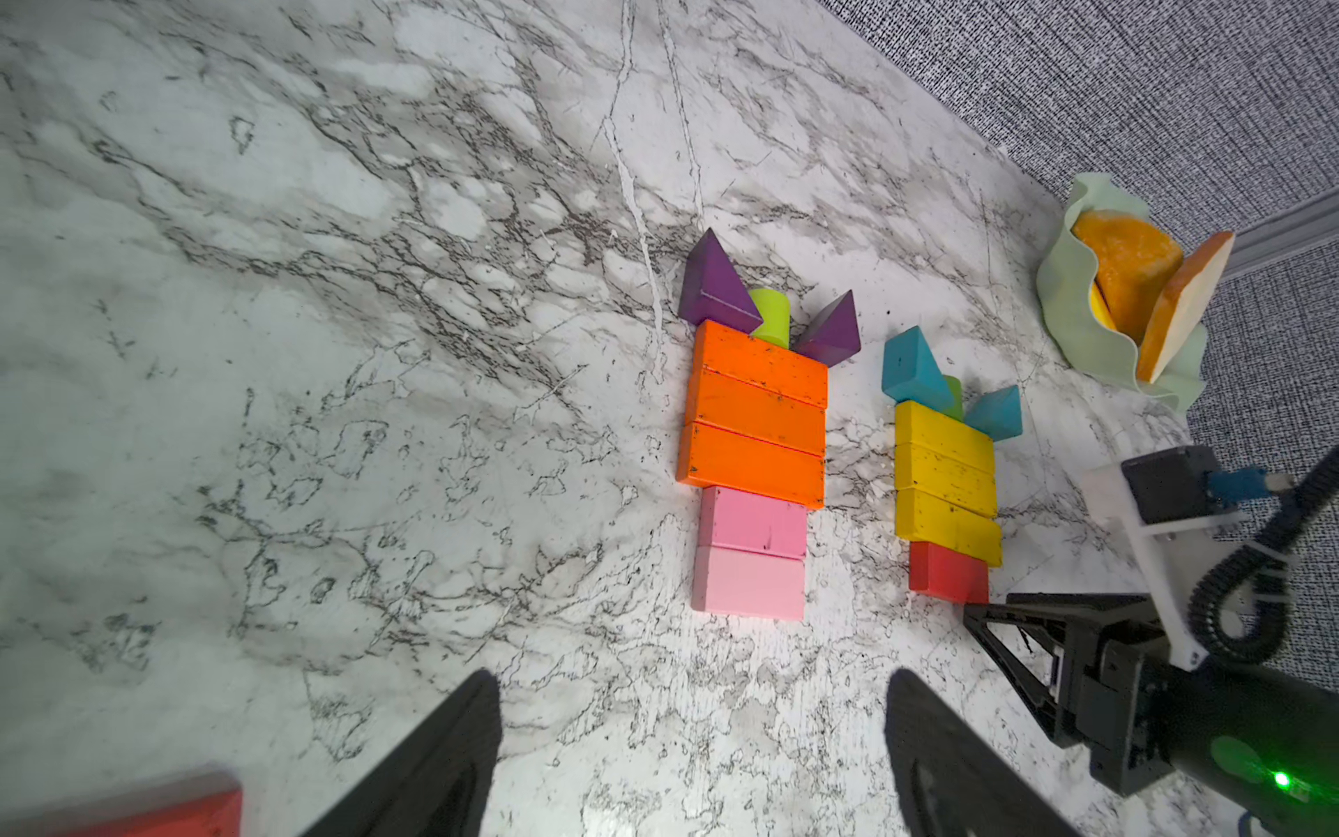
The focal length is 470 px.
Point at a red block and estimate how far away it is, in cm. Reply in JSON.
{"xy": [950, 577], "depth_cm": 30.2}
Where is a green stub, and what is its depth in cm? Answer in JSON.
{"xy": [774, 306], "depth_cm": 28.3}
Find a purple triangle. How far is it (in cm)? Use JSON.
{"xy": [713, 298], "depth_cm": 25.1}
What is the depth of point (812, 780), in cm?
24.3
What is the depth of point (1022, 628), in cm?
27.3
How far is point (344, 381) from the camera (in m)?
0.19
